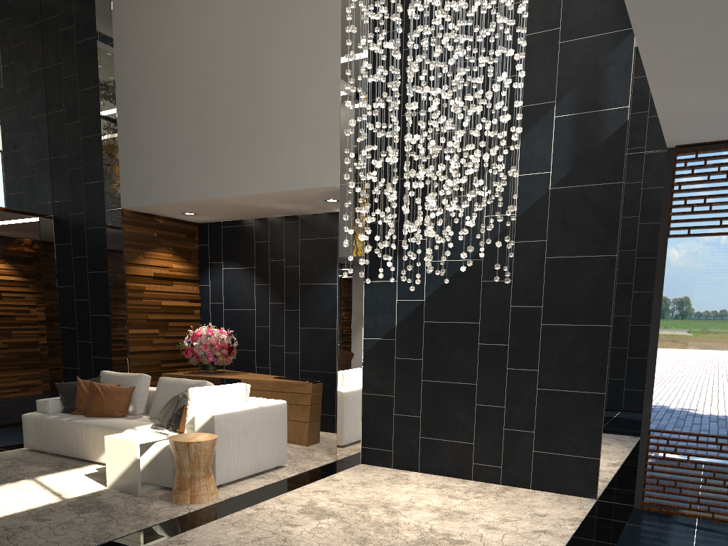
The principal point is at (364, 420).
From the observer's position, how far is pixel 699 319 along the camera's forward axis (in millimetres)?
4685

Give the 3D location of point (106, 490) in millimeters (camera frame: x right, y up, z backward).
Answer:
(-2198, -602, -5228)

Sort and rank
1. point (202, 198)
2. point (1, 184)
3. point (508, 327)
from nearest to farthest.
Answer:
point (508, 327), point (202, 198), point (1, 184)

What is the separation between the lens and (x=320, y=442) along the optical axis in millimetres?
7426

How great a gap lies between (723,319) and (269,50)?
5039 millimetres

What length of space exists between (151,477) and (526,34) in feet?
16.0

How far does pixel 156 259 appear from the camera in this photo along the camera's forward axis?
26.8 feet

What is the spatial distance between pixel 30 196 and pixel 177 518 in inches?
229

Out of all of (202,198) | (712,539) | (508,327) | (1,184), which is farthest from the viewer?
(1,184)

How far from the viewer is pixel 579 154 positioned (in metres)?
4.95

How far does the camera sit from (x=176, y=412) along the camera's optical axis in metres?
5.71

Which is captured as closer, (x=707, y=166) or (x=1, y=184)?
(x=707, y=166)

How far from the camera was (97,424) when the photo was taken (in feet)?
19.9

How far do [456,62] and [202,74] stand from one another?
3014 mm

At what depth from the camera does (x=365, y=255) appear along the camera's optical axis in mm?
6032

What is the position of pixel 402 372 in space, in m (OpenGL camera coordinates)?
(0.37, 0.46, -6.01)

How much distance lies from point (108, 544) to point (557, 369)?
378 cm

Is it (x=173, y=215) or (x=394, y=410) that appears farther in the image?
(x=173, y=215)

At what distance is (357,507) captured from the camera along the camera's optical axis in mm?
4904

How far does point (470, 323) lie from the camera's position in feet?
18.4

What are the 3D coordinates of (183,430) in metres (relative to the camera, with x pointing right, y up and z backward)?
(-1.65, -0.09, -5.61)

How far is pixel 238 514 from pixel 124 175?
5.10 m

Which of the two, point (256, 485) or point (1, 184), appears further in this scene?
point (1, 184)
